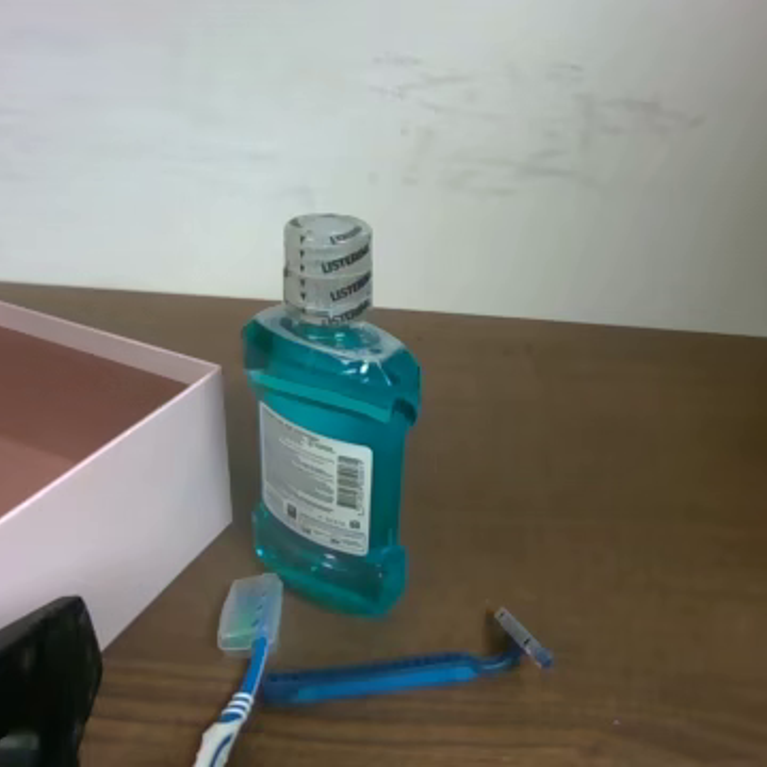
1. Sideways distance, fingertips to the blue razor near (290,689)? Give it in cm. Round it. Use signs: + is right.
-5
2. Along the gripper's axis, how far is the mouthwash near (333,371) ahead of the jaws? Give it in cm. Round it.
16
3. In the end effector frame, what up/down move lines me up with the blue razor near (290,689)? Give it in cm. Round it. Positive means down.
15
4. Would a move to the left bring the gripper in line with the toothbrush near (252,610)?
yes
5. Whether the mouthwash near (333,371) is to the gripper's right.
no
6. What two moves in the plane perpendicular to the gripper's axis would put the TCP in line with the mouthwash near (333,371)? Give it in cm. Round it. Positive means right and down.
[-4, 3]
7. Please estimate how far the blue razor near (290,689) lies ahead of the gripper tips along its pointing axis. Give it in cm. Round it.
12
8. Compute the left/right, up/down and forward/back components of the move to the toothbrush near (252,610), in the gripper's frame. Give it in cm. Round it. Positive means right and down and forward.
[-8, 15, 16]
